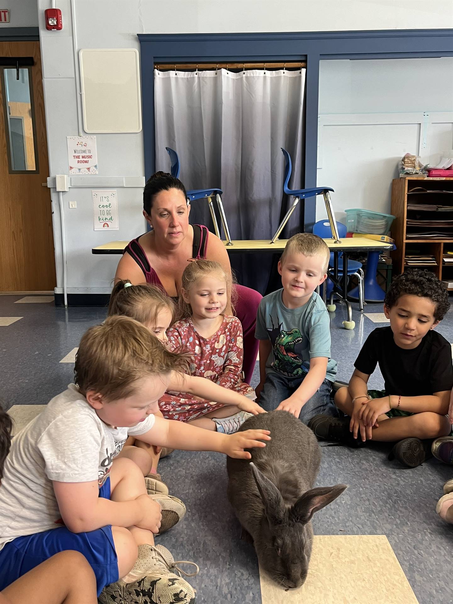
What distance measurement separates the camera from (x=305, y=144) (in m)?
3.75

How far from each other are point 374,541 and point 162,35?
12.1 feet

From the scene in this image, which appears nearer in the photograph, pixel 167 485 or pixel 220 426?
pixel 167 485

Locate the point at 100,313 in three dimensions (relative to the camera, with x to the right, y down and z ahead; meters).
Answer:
(-0.97, 0.09, 3.57)

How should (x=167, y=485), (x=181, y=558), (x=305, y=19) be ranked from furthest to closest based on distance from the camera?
1. (x=305, y=19)
2. (x=167, y=485)
3. (x=181, y=558)

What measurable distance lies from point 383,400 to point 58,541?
100 cm

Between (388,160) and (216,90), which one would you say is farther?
(388,160)

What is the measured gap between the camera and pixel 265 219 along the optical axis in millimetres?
3846

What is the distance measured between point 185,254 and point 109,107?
2.30 m

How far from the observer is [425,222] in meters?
3.99

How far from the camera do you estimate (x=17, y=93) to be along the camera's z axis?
159 inches

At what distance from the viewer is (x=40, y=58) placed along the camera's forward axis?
398 cm

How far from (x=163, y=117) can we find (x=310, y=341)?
278 cm

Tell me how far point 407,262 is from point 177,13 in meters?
2.72

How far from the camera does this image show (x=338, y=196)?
15.0 ft

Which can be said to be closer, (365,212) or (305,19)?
(305,19)

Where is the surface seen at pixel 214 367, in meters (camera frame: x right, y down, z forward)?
(-0.04, 0.23, 1.64)

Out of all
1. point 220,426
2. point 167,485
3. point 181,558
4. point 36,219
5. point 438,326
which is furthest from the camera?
point 36,219

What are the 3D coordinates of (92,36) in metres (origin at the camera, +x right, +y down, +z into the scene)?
(-1.03, -2.03, 3.54)

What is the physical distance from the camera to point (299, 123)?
12.1 feet

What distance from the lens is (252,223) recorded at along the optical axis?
3.85 metres

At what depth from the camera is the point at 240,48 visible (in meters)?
3.60

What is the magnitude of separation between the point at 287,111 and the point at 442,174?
1.45 metres
